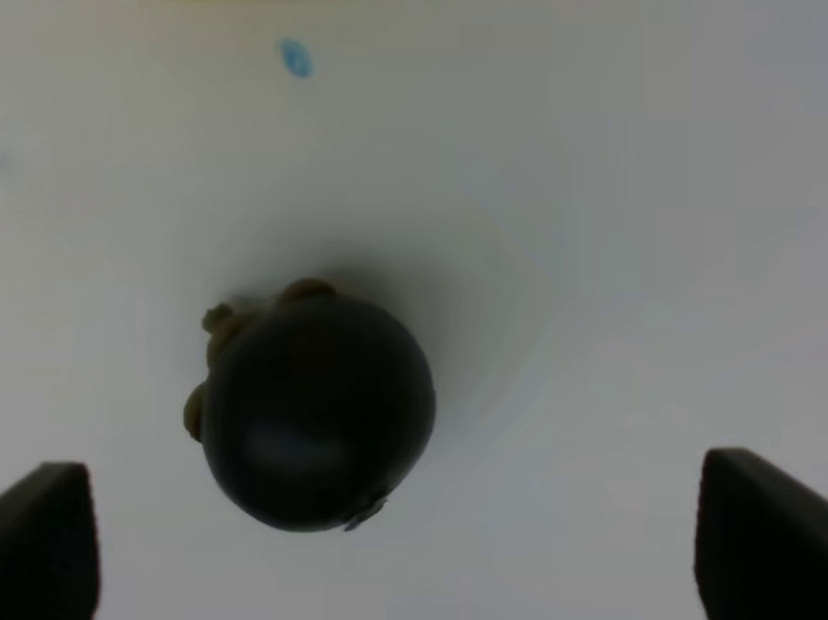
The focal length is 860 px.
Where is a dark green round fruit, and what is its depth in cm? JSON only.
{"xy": [319, 412], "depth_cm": 21.2}
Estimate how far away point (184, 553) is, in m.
0.28
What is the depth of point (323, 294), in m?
0.24
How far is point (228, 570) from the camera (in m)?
0.28
